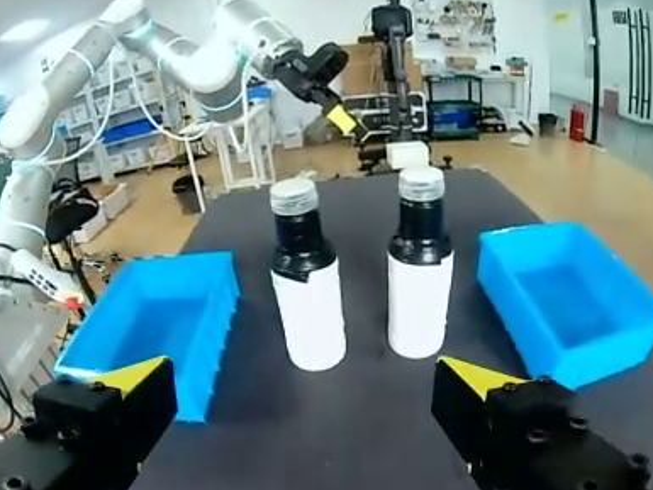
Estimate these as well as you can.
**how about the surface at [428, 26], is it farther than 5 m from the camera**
No.

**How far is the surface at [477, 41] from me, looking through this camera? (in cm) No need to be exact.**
Roughly 373 cm.

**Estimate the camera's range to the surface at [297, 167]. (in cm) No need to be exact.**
Roughly 344 cm.

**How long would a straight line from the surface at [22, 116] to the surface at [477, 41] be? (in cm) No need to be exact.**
Roughly 472 cm.

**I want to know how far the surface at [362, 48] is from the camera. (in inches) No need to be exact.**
Roughly 143 in.

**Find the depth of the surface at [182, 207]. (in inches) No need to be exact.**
Roughly 107 in.

